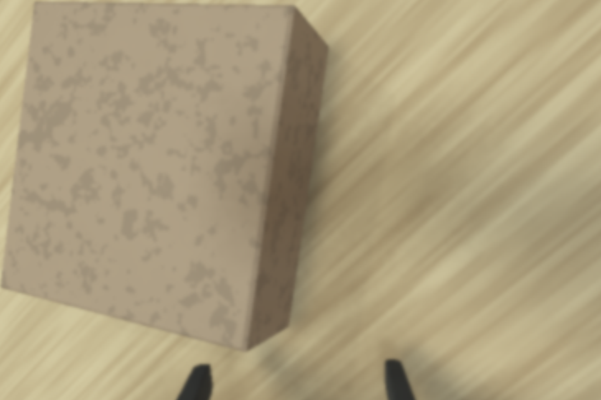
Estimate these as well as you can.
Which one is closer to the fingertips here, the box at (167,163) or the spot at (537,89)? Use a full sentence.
The fingertips lie closer to one of the box and the spot at (537,89): the box.
